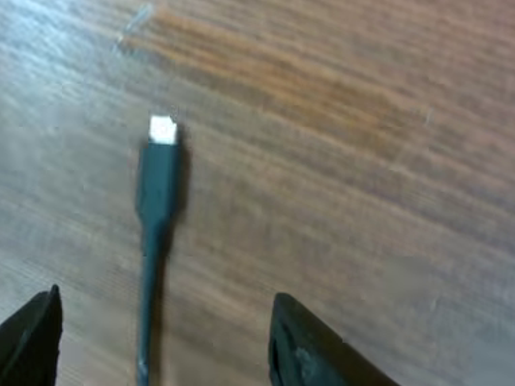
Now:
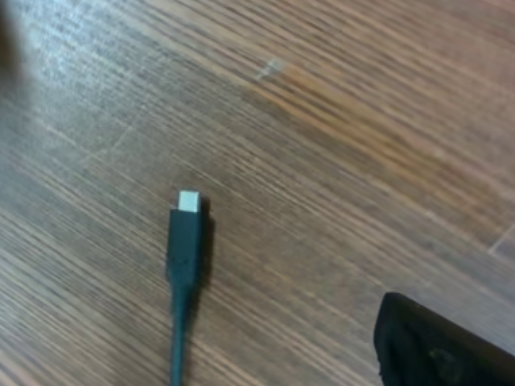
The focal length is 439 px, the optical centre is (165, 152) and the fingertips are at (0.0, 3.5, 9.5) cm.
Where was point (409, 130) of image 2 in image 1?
[294, 54]
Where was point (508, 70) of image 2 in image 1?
out of view
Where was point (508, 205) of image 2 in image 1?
[408, 117]
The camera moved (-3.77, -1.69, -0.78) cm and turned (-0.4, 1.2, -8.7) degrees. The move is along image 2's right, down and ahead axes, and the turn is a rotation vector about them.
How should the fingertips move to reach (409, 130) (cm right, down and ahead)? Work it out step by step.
In image 1: (294, 54)
Lens distortion: small
Without the rotation = (294, 54) rotated by (0.4, -1.2, 8.7) degrees = (298, 71)
Disparity in x = 298 − 409 = -111 px
Pixels from centre = 298 − 165 = 133 px
Depth = (focal length × move right − pixels from centre × move ahead) ÷ disparity = (439 × (-3.77) − 133 × (-0.78)) ÷ (-111) = (-1655.03 − (-103.74)) ÷ (-111) = -1551.29 ÷ (-111) = 14.0 cm
Right of the camera = (x − centre x) × depth ÷ focal length = (409 − 165) × 14.0 ÷ 439 = 7.8 cm
Down from the camera = (y − centre y) × depth ÷ focal length = (130 − 152) × 14.0 ÷ 439 = -0.7 cm
From the fingertips = (right, down, depth) − fingertips = (7.8, -0.7, 14.0) − (0.0, 3.5, 9.5) = (7.8, -4.2, 4.5) cm
Between the fingers? no
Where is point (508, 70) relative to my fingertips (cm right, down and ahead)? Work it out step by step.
In image 1: out of view, so can't triangulate
Depth ≈ 13.3 cm
Right of the camera = (x − centre x) × depth ÷ focal length = (508 − 165) × 13.3 ÷ 439 = 10.4 cm
Down from the camera = (y − centre y) × depth ÷ focal length = (70 − 152) × 13.3 ÷ 439 = -2.5 cm
From the fingertips = (right, down, depth) − fingertips = (10.4, -2.5, 13.3) − (0.0, 3.5, 9.5) = (10.4, -6.0, 3.8) cm
Between the fingers? no
